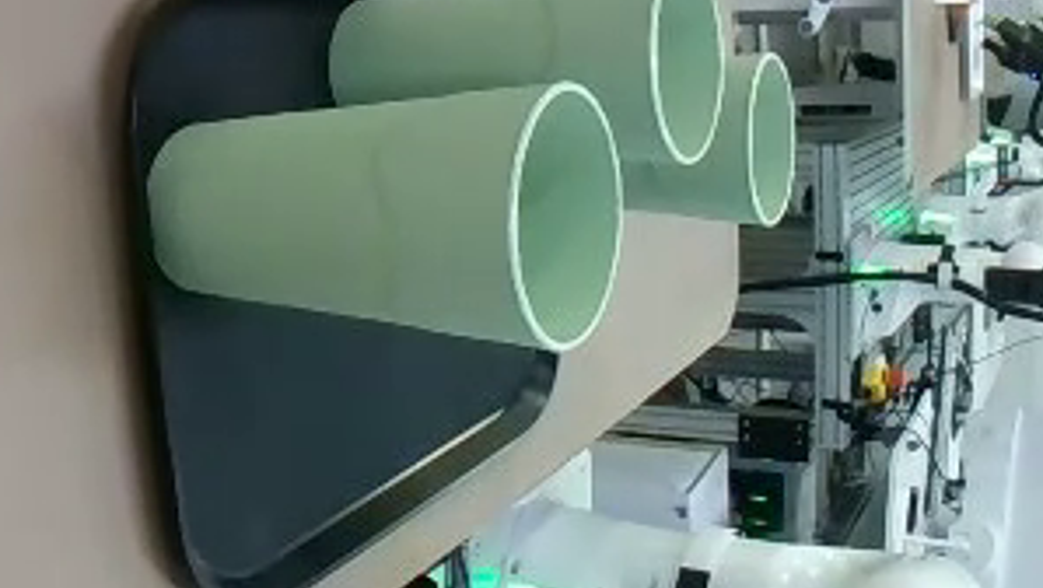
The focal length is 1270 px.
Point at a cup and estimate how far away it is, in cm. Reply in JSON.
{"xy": [635, 33], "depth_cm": 46.9}
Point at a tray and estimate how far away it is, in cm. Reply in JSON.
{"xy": [306, 428], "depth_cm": 55.1}
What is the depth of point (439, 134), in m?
0.395
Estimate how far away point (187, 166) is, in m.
0.449
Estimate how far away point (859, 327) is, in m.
2.504
